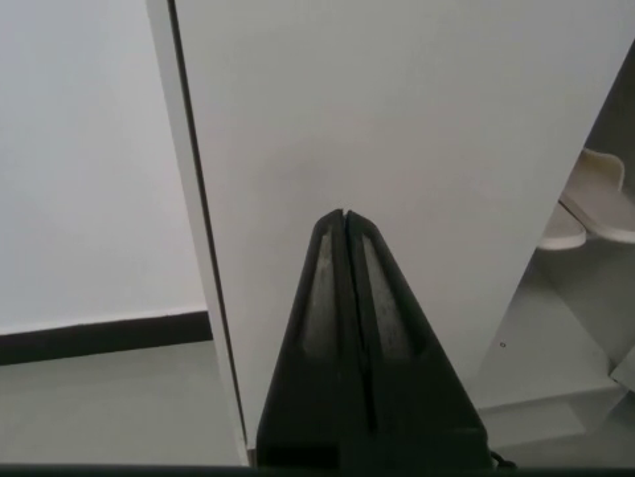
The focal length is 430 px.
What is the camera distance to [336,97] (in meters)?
0.20

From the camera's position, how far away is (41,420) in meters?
0.60

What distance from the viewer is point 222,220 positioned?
23.4 centimetres

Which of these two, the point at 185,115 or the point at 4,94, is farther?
the point at 4,94

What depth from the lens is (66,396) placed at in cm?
62.2

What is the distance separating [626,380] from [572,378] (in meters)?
0.06

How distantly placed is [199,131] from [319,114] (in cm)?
5.8

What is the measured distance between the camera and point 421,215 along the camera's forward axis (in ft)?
0.87

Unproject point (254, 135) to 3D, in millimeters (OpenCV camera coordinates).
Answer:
(-30, -49, 207)

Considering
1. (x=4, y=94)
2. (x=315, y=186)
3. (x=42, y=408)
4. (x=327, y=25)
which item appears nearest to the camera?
(x=327, y=25)

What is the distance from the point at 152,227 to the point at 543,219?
455mm

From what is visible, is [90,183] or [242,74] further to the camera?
[90,183]

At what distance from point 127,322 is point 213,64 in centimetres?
56.2

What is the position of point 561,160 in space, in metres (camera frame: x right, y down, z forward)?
(0.147, -0.047, 0.262)

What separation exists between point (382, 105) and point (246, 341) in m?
0.19

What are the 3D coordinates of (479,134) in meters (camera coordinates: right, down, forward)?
(0.088, -0.057, 0.236)

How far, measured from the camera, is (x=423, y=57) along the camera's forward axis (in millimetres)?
203

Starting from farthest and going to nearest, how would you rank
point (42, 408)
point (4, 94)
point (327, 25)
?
point (42, 408) → point (4, 94) → point (327, 25)

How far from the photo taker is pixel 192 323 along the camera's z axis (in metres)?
0.67

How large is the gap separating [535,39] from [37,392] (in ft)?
2.43

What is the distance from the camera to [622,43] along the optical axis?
0.22 metres

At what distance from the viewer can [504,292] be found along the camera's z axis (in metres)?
0.34

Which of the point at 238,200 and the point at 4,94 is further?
the point at 4,94
